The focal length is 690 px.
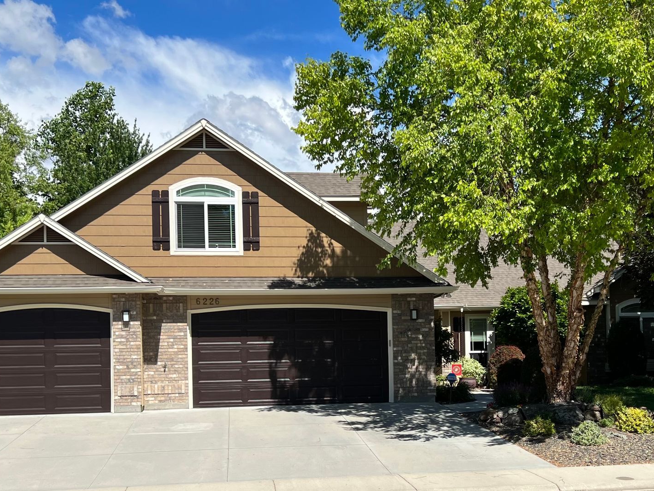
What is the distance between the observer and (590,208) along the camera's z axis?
10786mm

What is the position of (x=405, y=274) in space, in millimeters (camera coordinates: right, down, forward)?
(1871, 686, 16419)

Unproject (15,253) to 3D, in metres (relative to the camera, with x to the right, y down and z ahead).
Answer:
(-6.65, 0.17, 14.65)

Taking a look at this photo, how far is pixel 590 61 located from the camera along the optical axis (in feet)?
35.7

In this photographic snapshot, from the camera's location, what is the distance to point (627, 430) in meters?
11.7

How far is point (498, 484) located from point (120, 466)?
216 inches

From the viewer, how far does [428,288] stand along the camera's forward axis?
15.5 m

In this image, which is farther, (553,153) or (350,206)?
(350,206)

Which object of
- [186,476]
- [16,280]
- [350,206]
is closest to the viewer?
[186,476]

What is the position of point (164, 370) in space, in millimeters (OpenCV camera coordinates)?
(-3614, 2787, 15317)

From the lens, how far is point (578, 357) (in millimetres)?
13980

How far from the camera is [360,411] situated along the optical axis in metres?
14.9

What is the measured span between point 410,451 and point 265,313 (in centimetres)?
571

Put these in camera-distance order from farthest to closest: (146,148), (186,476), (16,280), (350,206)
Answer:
(146,148) > (350,206) > (16,280) > (186,476)

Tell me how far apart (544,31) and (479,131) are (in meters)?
2.07

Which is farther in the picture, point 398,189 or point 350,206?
point 350,206

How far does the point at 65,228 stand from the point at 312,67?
20.3 feet

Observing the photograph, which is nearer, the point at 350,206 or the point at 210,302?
the point at 210,302

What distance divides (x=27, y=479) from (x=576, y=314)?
9578 millimetres

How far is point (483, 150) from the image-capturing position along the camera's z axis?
1103 cm

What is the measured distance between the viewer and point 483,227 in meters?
10.6

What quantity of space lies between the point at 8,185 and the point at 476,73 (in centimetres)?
2380

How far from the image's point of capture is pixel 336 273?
53.1ft
